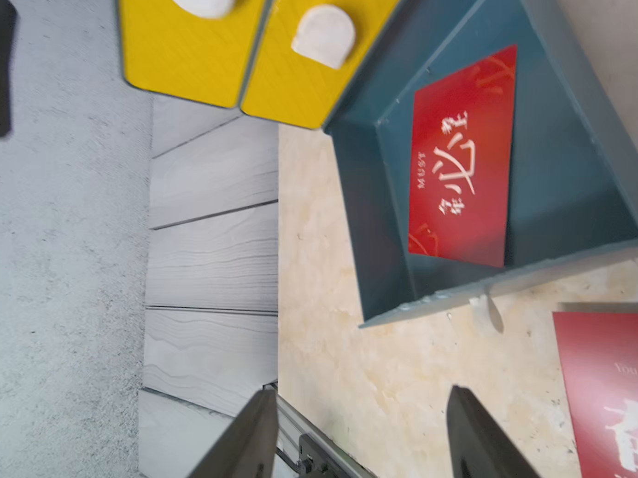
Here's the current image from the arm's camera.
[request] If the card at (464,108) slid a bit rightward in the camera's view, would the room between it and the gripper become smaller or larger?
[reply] larger
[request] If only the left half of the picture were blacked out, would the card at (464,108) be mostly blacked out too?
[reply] no
